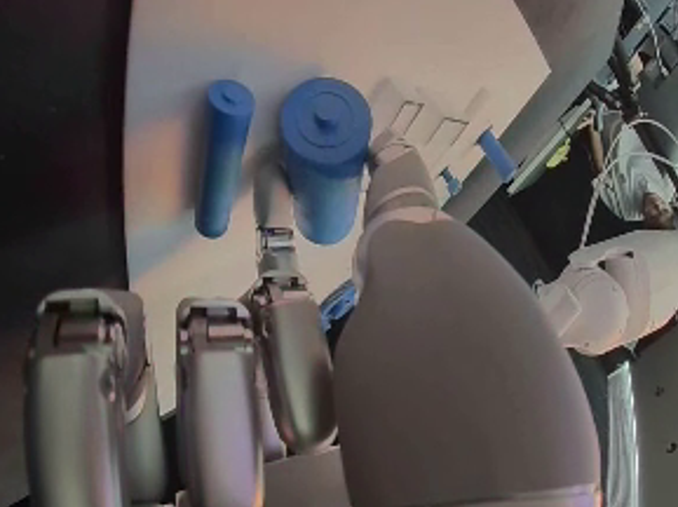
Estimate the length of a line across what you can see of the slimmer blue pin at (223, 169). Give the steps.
Actual size ≈ 4.9 cm
Edge pixels: (216, 239), (233, 80)
Apparent size = √((233 - 216)² + (239 - 80)²) = 160 px
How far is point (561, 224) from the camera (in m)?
2.26
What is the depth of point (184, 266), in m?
0.14
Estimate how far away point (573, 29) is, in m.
0.24
